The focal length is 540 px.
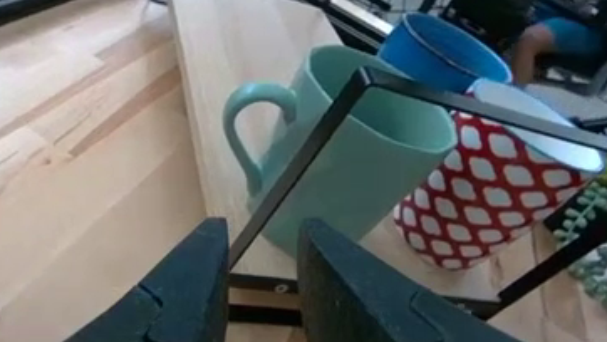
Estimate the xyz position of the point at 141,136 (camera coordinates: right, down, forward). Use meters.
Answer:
(-0.123, -0.026, 0.399)

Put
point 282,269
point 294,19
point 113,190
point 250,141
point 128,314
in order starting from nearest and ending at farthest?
point 128,314
point 282,269
point 113,190
point 250,141
point 294,19

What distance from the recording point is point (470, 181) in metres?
0.333

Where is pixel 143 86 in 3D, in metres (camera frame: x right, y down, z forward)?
(-0.136, -0.072, 0.446)

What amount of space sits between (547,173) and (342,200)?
0.112 m

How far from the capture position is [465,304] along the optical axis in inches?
14.49

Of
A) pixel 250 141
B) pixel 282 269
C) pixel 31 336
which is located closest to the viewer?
pixel 31 336

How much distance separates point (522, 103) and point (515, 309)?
184 mm

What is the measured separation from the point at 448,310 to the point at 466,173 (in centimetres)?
26.9

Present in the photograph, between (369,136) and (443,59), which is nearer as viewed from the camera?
(369,136)

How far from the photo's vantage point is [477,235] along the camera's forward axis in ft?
1.154

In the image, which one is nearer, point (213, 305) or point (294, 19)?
point (213, 305)

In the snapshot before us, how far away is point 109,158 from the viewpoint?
1.203ft

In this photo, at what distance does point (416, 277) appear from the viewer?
358 mm

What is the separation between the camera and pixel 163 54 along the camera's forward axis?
19.73 inches

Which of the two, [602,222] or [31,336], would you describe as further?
[602,222]

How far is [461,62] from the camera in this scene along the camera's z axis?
0.419m

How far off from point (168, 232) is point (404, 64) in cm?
19.5

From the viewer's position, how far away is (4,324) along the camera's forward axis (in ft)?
0.813

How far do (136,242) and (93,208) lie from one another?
0.035 m

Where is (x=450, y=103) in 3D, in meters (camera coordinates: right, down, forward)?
(0.056, -0.027, 0.220)

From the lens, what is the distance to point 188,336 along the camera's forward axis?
0.199 feet

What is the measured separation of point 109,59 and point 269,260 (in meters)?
0.257
